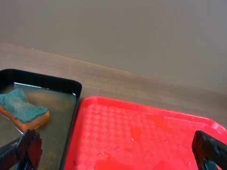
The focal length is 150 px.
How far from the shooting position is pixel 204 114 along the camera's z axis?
1.587 feet

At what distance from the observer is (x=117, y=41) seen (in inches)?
22.16

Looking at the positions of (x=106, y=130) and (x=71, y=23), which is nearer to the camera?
(x=106, y=130)

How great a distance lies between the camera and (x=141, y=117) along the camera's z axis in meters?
0.387

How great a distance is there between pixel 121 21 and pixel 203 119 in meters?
0.404

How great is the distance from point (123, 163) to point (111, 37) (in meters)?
0.422

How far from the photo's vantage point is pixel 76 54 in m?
0.585

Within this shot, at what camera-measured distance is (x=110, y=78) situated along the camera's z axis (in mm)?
534

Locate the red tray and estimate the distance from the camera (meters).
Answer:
(164, 123), 0.391 meters

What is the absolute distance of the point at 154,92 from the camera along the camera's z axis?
527 mm

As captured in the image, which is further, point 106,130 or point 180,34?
point 180,34

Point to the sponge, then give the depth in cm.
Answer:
[22, 109], 27.6 cm

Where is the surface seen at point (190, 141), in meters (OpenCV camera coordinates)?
(0.182, 0.135, 0.357)

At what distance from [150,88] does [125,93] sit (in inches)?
4.65

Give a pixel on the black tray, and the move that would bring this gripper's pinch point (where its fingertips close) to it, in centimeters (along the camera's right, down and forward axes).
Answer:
[46, 78], offset (-16.4, -5.1, 27.9)

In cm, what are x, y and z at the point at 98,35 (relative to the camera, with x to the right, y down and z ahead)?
(-5.1, -17.8, 55.0)

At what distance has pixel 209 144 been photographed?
3.01 inches

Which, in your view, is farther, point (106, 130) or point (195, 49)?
point (195, 49)

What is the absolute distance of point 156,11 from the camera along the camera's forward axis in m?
0.511

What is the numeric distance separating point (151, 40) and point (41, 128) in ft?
1.513
